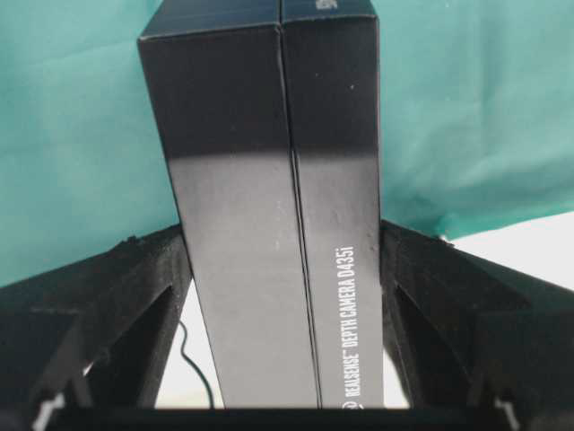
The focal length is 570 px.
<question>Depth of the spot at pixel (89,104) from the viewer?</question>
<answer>About 460 millimeters.</answer>
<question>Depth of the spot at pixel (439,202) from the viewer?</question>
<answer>About 538 millimeters.</answer>
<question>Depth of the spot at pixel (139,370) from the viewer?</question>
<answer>About 127 millimeters.</answer>
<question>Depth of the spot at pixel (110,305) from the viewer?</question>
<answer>About 103 millimeters.</answer>
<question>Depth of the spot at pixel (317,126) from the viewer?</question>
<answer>About 130 millimeters.</answer>
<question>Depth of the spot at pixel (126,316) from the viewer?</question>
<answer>About 111 millimeters.</answer>
